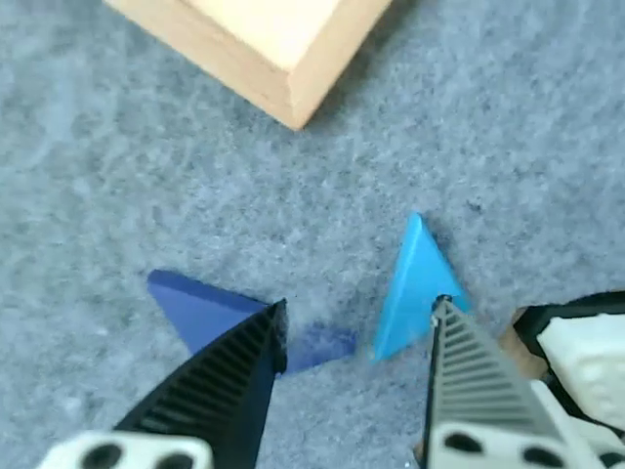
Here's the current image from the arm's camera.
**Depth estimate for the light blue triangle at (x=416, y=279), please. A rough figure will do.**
13 centimetres

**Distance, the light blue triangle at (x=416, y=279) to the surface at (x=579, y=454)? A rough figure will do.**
7 centimetres

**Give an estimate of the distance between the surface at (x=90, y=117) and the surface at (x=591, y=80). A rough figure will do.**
13 centimetres

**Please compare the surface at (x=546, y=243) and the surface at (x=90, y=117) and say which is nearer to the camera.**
the surface at (x=90, y=117)

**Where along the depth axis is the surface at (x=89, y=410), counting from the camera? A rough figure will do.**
15 centimetres

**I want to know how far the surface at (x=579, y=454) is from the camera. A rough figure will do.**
7 centimetres

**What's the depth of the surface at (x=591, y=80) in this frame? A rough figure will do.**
12 centimetres

